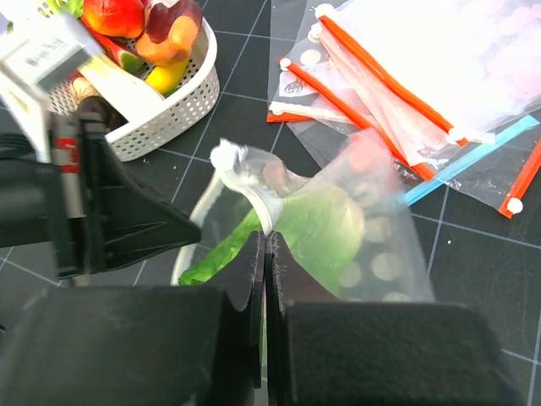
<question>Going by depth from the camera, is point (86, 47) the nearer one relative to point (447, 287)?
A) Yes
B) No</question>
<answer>A</answer>
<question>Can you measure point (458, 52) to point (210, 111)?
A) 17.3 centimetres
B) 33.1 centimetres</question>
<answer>B</answer>
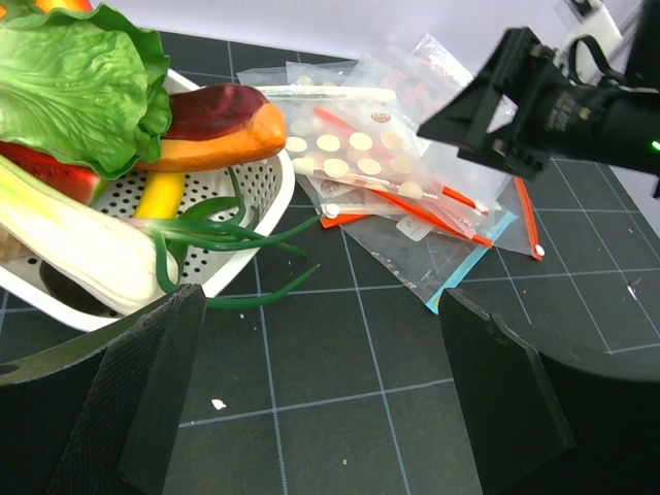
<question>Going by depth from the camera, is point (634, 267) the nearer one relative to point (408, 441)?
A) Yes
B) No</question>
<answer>B</answer>
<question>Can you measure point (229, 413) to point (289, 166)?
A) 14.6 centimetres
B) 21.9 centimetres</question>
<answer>B</answer>
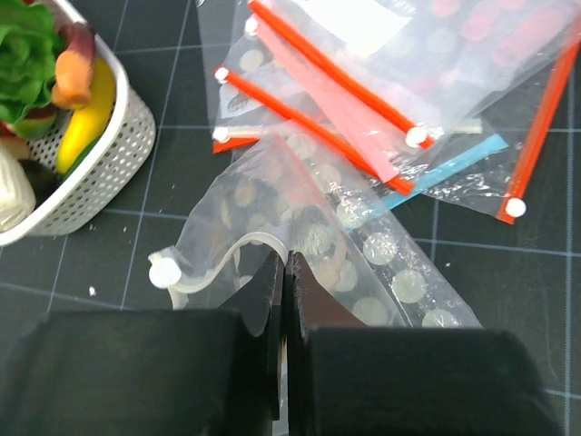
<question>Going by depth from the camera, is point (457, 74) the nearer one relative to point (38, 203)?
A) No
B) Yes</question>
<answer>B</answer>
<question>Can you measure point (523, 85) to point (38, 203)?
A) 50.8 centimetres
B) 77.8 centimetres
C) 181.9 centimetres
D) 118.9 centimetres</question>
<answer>A</answer>
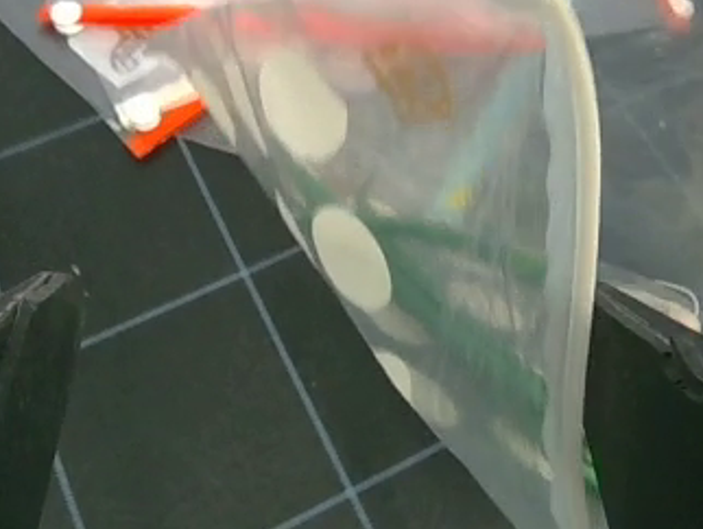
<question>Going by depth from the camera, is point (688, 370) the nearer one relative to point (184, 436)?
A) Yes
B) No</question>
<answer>A</answer>
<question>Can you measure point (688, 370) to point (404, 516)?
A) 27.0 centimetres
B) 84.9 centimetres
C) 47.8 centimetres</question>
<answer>A</answer>
